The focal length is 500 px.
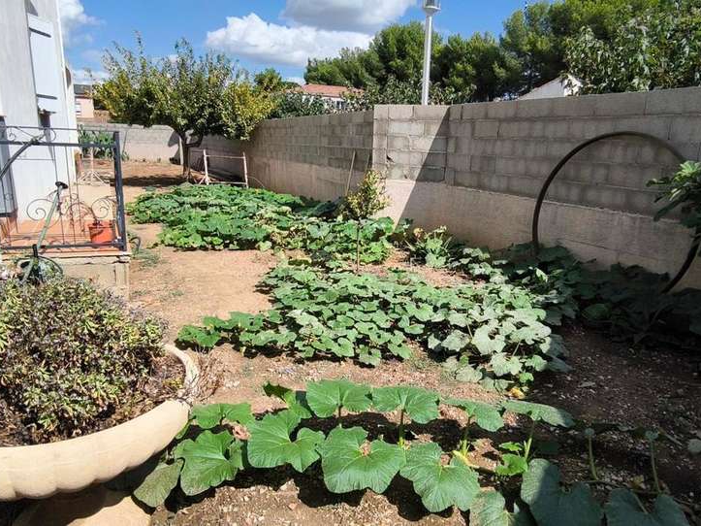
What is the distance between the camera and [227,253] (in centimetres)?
610

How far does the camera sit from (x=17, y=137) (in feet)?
19.1

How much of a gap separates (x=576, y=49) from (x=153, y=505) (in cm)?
669

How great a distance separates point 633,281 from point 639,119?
135cm

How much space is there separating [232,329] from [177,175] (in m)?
14.2

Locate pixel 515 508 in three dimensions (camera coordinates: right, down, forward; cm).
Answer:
(61, 90, 185)

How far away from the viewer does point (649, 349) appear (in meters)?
3.51

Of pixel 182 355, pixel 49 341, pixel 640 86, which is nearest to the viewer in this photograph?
pixel 49 341

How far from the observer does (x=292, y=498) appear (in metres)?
2.02

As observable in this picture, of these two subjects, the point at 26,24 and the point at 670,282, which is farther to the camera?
the point at 26,24

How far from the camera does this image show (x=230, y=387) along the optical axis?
292cm

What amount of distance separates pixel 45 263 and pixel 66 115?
22.3ft

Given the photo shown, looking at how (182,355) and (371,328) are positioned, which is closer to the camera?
(182,355)

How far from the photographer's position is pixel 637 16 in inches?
249

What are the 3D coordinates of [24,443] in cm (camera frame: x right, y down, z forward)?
(-102, 57, 160)

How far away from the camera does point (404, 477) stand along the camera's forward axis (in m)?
1.99

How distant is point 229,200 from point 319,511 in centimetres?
741

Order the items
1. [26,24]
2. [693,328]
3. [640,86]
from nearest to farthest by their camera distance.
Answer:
[693,328], [640,86], [26,24]

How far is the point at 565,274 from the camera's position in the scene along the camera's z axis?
4.41 m

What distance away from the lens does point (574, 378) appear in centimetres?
314

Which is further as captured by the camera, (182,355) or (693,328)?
(693,328)

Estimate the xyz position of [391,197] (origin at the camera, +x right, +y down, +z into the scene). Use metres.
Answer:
(0.54, -0.87, 6.69)

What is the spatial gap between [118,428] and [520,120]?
494 centimetres
